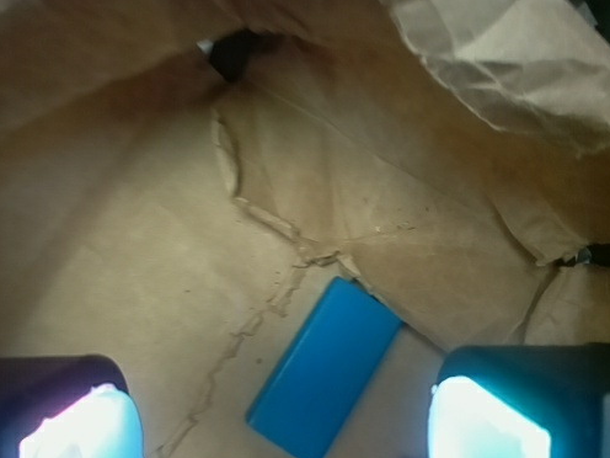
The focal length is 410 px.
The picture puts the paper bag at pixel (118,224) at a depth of 0.155 metres.
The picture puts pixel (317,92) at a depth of 0.168 metres.
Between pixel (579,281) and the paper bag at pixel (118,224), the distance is 0.172 metres.
